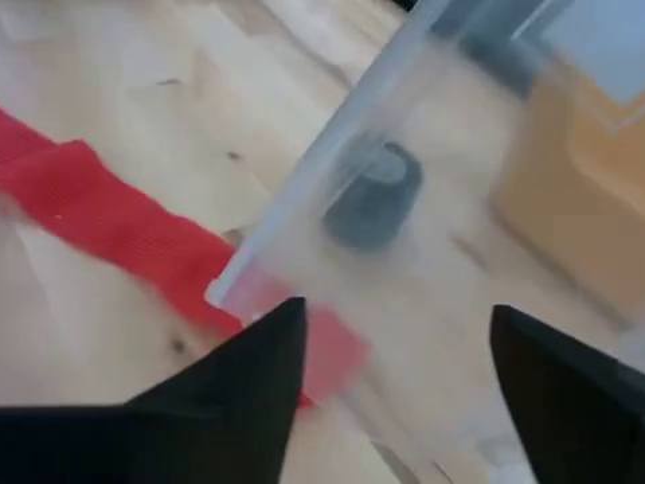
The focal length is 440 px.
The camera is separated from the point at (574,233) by ten inches.
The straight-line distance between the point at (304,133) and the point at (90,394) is nine inches.
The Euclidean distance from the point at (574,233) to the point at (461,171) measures four inches.
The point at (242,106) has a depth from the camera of fourteen inches.
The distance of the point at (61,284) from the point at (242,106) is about seven inches.
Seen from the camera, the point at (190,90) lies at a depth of fourteen inches.
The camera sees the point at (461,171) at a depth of thirteen inches.
